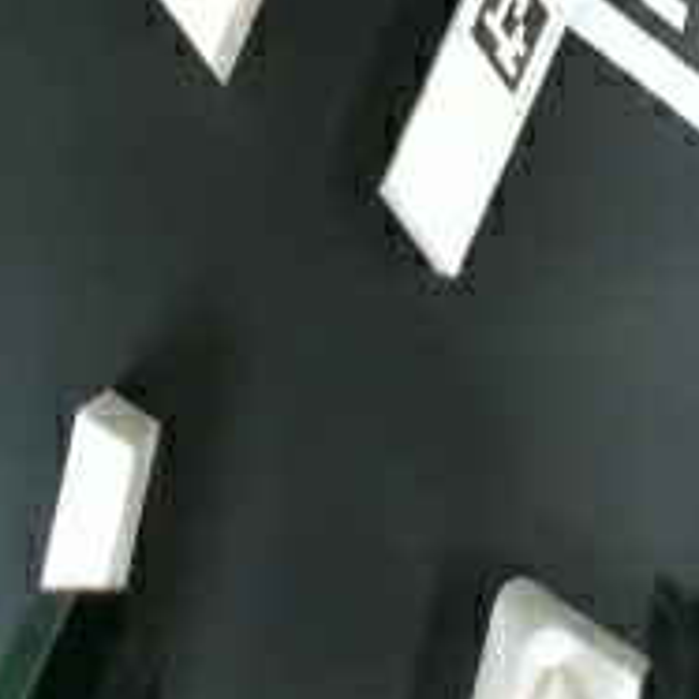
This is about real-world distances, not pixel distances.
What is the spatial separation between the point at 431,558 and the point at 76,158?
16.2cm

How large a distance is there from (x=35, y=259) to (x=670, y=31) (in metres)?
0.252

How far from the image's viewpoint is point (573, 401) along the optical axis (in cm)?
23.8

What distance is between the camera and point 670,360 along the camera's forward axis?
0.783 ft

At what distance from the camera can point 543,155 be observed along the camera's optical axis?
0.232 m

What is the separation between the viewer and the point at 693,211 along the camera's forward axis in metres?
0.236

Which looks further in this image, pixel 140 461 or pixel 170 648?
pixel 170 648

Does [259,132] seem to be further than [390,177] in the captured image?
Yes

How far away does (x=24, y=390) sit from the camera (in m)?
0.228

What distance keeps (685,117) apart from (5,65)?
10.37 inches

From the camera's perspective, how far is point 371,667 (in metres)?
0.239

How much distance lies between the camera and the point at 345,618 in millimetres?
238

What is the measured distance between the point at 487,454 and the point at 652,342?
0.235 ft

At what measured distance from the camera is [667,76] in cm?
23.3

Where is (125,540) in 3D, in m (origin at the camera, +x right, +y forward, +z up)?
(-0.080, 0.216, -0.038)

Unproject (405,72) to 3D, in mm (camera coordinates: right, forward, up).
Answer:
(22, 228, 61)

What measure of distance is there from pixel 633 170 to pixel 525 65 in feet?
0.212

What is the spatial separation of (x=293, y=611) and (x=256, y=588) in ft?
0.051

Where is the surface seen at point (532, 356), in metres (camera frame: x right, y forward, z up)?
(0.074, 0.236, -0.002)

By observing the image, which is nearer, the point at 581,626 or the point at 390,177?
the point at 390,177

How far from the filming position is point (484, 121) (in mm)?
201
